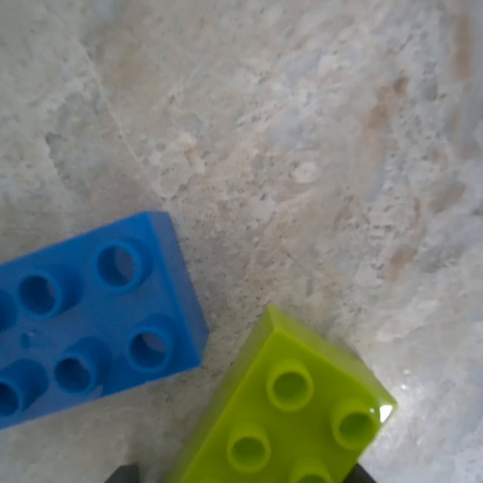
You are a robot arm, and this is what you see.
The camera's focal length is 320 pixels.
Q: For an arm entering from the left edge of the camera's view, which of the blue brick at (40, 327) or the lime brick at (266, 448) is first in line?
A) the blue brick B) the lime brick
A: A
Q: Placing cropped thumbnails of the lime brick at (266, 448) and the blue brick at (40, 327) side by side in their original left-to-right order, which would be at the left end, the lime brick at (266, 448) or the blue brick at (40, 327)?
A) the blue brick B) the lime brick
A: A
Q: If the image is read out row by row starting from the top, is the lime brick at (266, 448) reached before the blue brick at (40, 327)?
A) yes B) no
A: B
